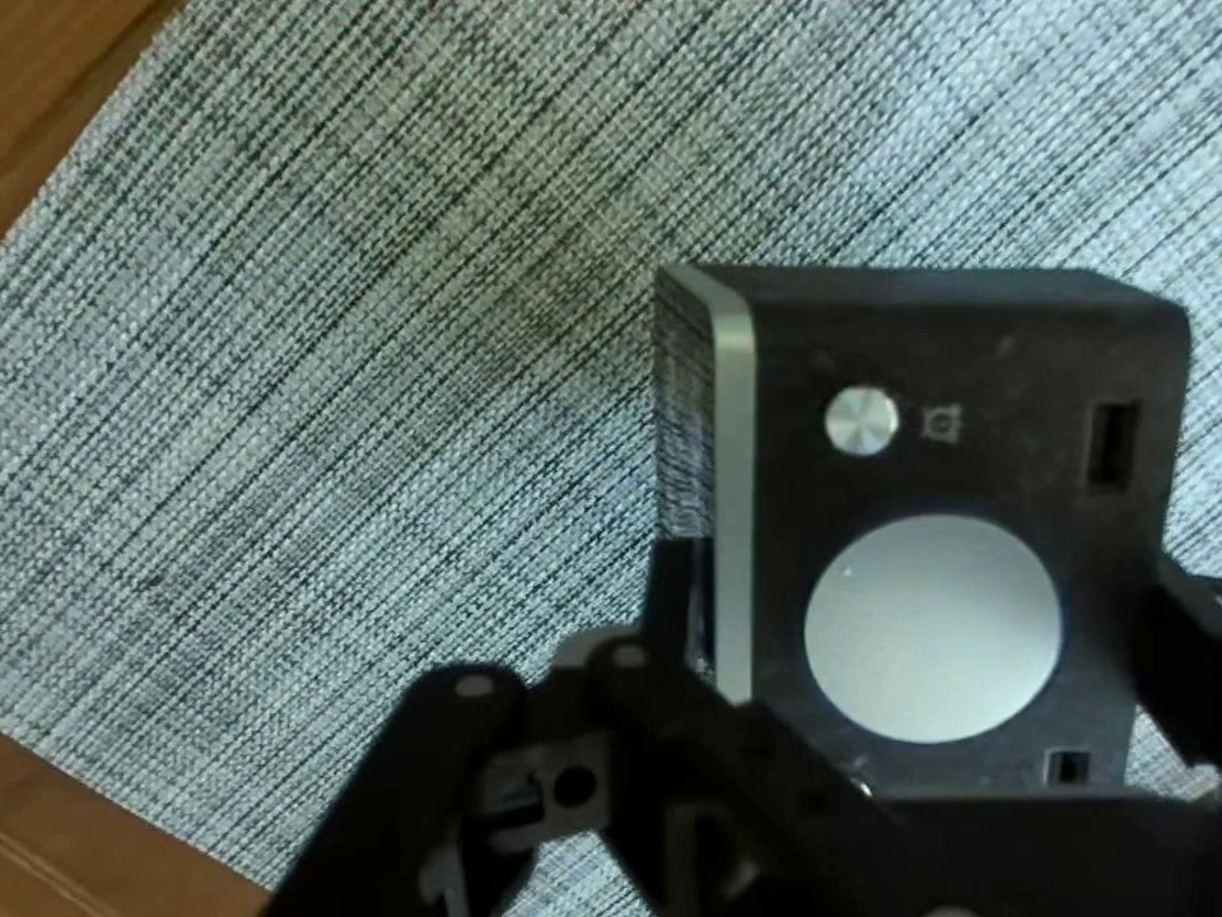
Operator: How wide do my fingers need to spread to hold the pale round disc seen at (934, 628), in inches? Just the number.
Robot: 1.6
Operator: The small silver button seen at (862, 419): how wide, in inches? Just the number.
Robot: 0.4
